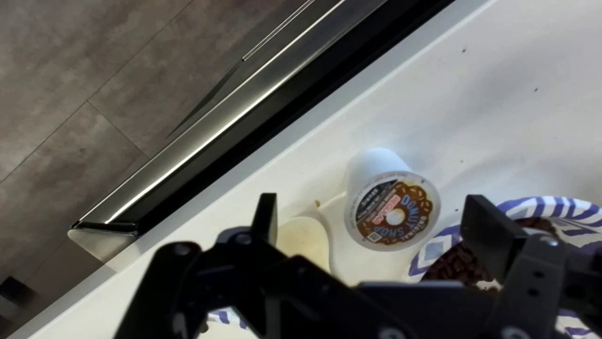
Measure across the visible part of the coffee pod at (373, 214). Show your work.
Physical span ≈ 4.8 cm
Edge pixels: (354, 239), (411, 170)
Span in pixels = √((411 - 354)² + (239 - 170)²) = 89 px
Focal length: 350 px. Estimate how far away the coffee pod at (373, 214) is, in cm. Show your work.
Distance from the camera = focal length × physical span / span in pixels = 350 × 4.8 / 89 = 18.9 cm
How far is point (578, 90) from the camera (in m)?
0.199
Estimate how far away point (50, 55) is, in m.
1.022
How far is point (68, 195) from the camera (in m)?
1.230
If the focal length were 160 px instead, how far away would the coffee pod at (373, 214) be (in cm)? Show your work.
Distance from the camera = focal length × physical span / span in pixels = 160 × 4.8 / 89 = 8.6 cm
